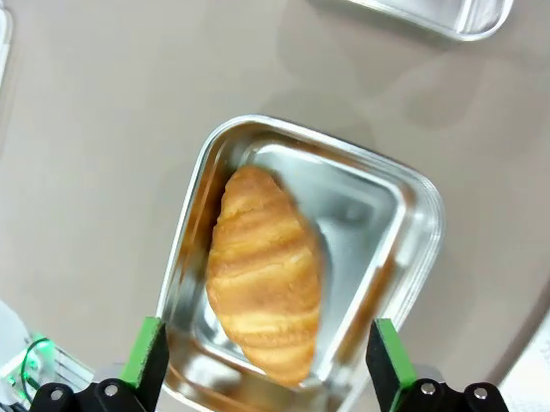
Of the bread and the tray seen at (376, 211), the larger object in real life is the tray.
With the tray seen at (376, 211) as the reference, the bread lies to the left in the picture.
